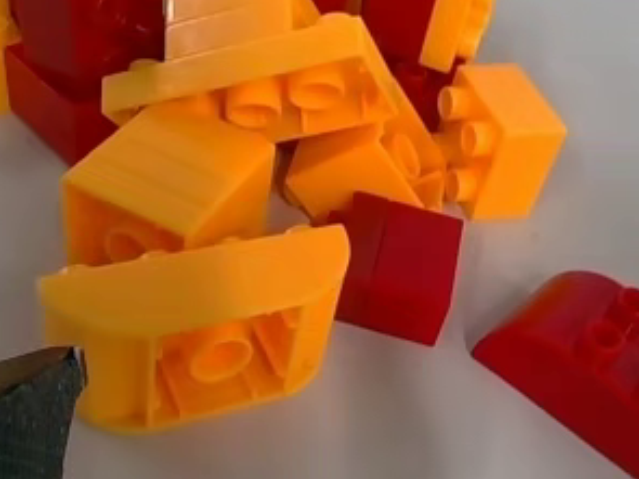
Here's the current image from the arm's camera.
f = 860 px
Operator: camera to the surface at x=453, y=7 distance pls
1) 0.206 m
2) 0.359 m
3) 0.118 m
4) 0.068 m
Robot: 1
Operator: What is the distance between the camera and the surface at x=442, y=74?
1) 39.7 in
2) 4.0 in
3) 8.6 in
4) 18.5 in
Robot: 3
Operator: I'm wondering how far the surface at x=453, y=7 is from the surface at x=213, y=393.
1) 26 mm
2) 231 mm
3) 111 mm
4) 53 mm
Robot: 3
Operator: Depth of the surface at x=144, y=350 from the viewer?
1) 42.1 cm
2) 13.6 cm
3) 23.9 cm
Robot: 2
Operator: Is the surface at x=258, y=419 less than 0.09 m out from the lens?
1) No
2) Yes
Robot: 1
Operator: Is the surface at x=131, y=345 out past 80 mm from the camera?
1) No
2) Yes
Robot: 2
